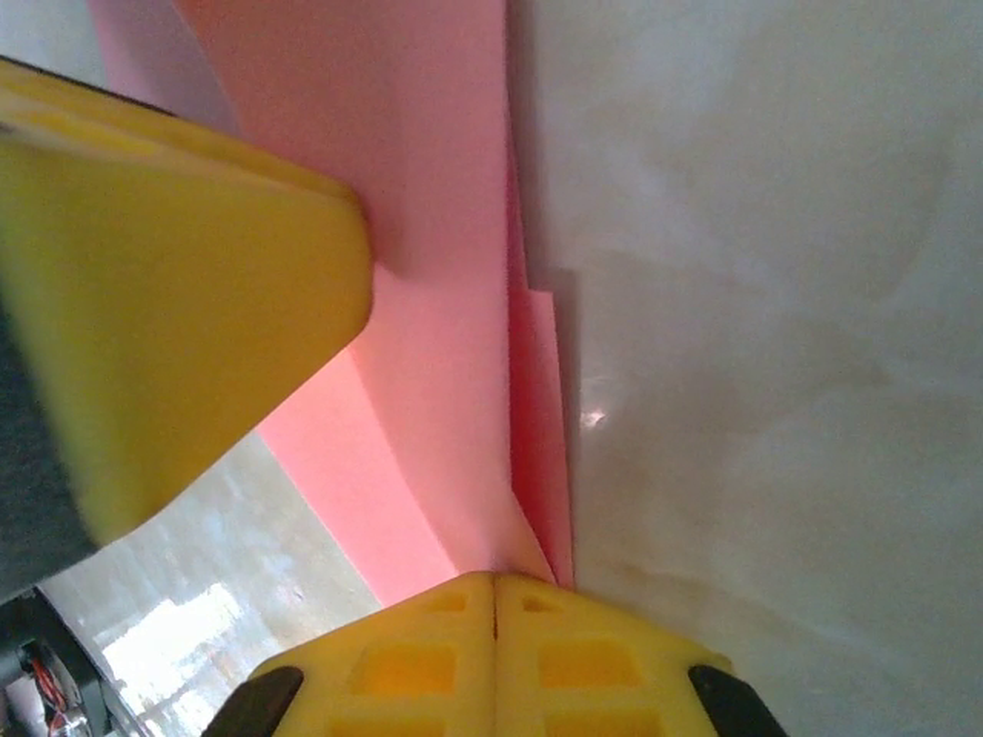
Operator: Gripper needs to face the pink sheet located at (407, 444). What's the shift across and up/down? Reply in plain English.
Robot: Correction is 14 millimeters left and 21 millimeters up.
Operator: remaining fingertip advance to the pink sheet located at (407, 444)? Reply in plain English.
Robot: It's 12 millimeters.
